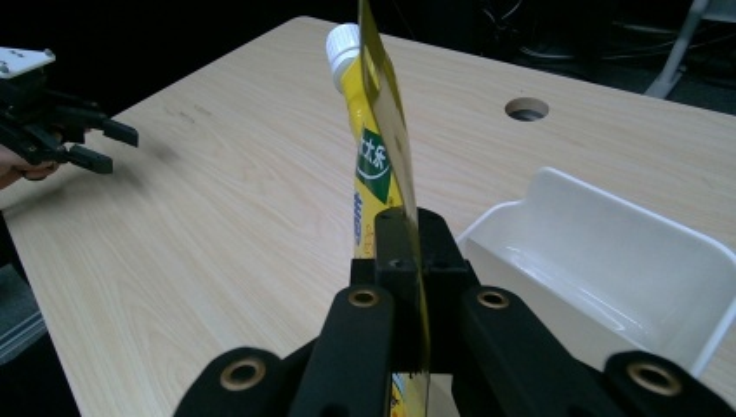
estimated 3D distance, the spot at <170, 209> to the spot at <644, 284>: 46.0 centimeters
tray visible: YES
far object the spot at <266, 264> vs the spot at <585, 207>: the spot at <266, 264>
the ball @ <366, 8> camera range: not in the image
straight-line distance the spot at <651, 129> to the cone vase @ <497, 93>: cone vase not found
